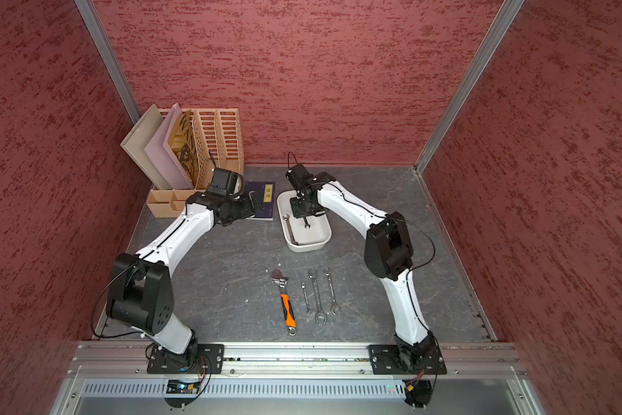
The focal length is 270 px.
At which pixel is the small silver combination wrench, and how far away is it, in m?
(309, 310), 0.841 m
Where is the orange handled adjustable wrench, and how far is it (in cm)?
(278, 278), 89.4 cm
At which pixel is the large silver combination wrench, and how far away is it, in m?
(321, 317), 0.824 m
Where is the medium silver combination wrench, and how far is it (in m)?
(335, 308), 0.844 m
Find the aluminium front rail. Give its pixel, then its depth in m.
(470, 360), 0.774 m
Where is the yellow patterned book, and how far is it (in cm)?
(184, 144), 101.8 cm
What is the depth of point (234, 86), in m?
0.971
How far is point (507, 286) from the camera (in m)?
0.803
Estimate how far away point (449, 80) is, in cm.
95.9
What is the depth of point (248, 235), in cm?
100.8
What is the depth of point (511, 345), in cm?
78.8
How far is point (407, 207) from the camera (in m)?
1.094
